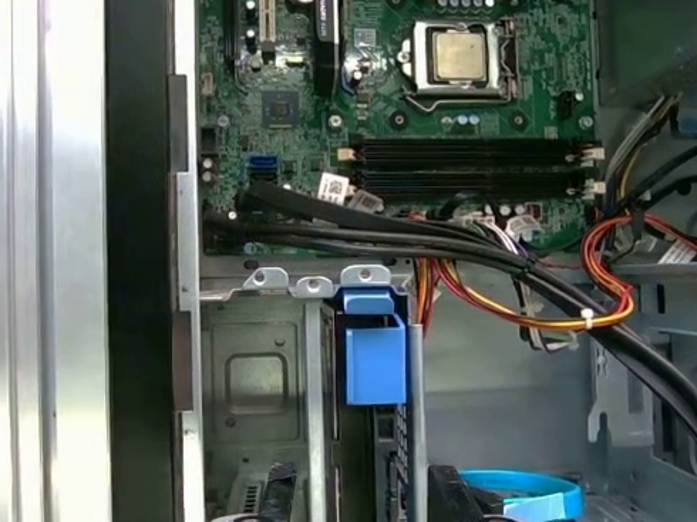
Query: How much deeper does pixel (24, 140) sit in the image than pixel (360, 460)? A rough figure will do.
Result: Along the viewing axis, pixel (24, 140) lies beyond pixel (360, 460) by 139 millimetres.
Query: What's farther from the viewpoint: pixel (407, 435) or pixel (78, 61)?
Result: As for pixel (407, 435) and pixel (78, 61), the farther away is pixel (78, 61).
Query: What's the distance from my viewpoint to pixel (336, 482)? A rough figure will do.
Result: In this image, the depth of pixel (336, 482) is roughly 196 millimetres.
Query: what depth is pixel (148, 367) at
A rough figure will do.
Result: The z-distance from the camera to pixel (148, 367) is 169 millimetres.
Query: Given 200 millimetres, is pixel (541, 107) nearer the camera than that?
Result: no
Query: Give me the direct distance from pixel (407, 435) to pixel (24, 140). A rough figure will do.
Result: Straight-line distance, pixel (407, 435) to pixel (24, 140): 291 millimetres.
